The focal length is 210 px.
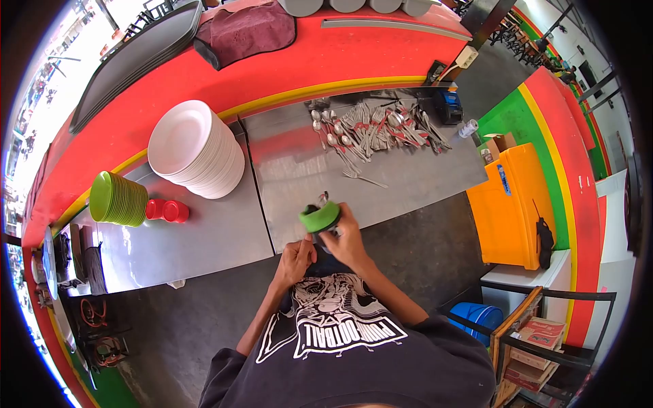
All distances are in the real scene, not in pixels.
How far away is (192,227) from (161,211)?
0.463ft

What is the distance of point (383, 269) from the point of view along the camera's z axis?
4.741 ft

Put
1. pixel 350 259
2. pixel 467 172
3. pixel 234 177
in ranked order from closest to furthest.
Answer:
pixel 350 259 → pixel 234 177 → pixel 467 172

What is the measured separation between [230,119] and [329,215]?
20.80 inches

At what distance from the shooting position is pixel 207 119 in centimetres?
43.8

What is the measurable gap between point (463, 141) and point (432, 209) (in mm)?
875

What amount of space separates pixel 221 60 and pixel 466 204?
6.617 feet

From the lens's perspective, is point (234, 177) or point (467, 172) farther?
point (467, 172)

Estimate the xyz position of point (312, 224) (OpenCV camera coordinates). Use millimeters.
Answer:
(-22, 36, 378)

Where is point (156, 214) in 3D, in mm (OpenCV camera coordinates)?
(-571, 34, 537)

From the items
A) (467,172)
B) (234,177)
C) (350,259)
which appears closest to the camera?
(350,259)

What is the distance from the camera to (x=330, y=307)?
0.344m

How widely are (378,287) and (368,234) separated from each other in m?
1.144

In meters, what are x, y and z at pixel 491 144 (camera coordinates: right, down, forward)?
(1.527, -0.553, 1.394)

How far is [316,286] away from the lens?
44.6 centimetres

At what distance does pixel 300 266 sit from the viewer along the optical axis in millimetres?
394

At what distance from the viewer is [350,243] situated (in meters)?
0.388

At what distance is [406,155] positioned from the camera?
0.782m

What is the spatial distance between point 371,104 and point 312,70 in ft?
0.969

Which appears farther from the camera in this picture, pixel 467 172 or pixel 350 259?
pixel 467 172

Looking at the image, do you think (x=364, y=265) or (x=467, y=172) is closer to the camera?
(x=364, y=265)

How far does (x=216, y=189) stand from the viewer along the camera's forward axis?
597 mm

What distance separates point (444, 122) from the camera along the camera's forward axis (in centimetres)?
78.9
